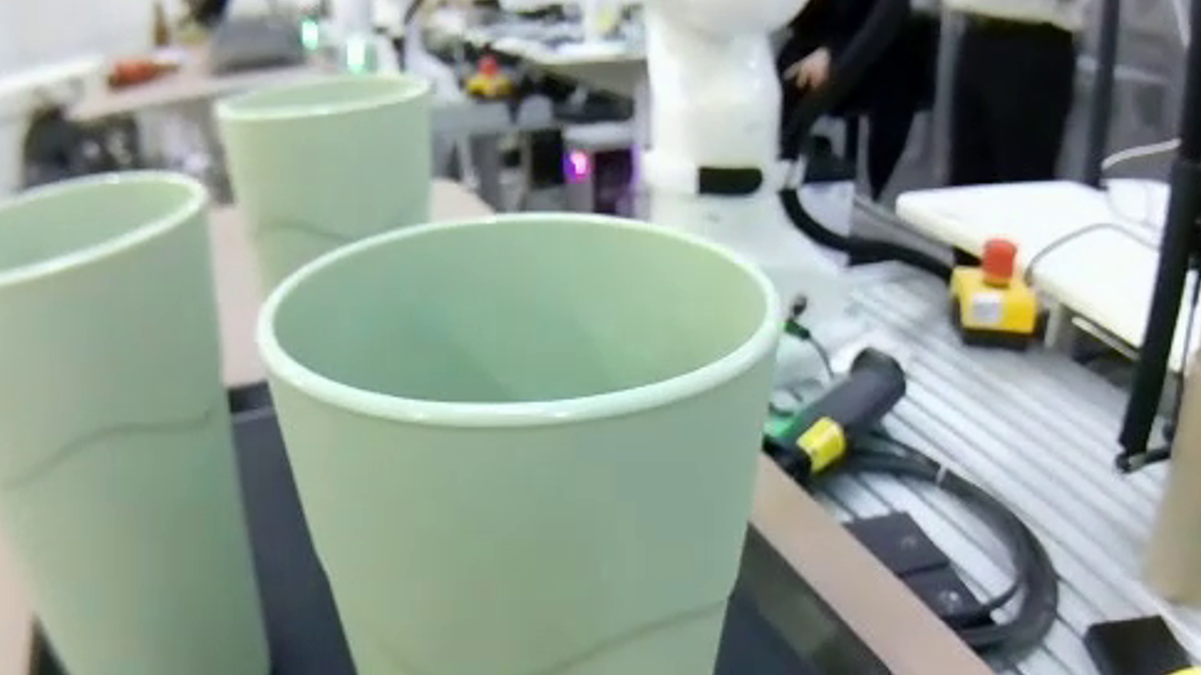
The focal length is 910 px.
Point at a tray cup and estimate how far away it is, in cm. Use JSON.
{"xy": [328, 155], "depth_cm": 31.8}
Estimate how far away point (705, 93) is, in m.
0.683
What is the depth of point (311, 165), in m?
0.319
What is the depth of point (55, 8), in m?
3.948
